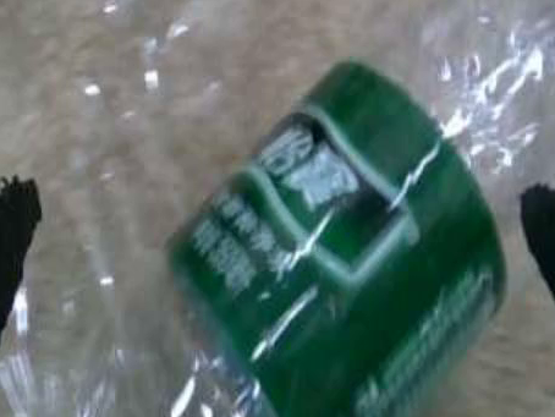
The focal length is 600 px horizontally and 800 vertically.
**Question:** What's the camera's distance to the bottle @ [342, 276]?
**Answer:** 11.2 centimetres

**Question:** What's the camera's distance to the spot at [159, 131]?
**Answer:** 19.7 centimetres

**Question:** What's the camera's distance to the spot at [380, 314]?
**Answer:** 11.3 centimetres

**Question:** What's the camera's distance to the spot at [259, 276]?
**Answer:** 11.3 centimetres

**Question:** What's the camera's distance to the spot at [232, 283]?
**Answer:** 11.4 centimetres

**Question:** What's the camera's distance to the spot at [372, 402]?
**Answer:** 11.4 centimetres

